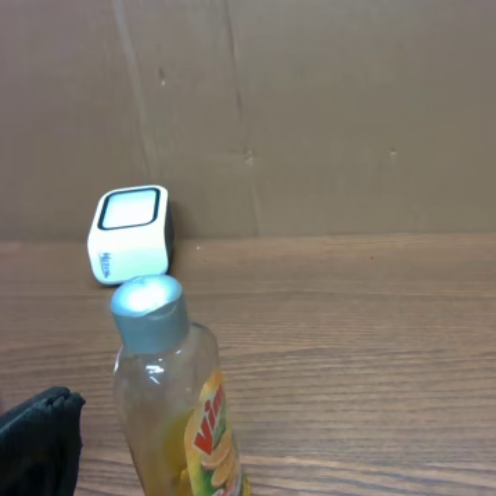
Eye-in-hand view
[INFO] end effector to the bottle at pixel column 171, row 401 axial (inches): 3.3
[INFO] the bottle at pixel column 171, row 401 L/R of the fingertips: left
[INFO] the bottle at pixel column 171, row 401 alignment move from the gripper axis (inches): 2.6 to the left and 3.0 down
